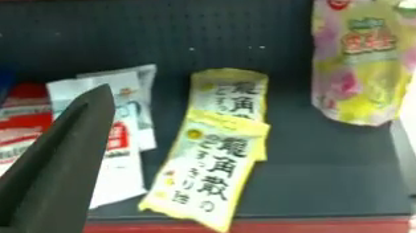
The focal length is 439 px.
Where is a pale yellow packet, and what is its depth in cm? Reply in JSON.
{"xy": [219, 147], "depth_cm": 65.3}
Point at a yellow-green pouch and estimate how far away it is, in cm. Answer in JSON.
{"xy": [366, 56], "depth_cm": 64.5}
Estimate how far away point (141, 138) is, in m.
0.660
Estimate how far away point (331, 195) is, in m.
0.625
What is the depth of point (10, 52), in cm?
75.3
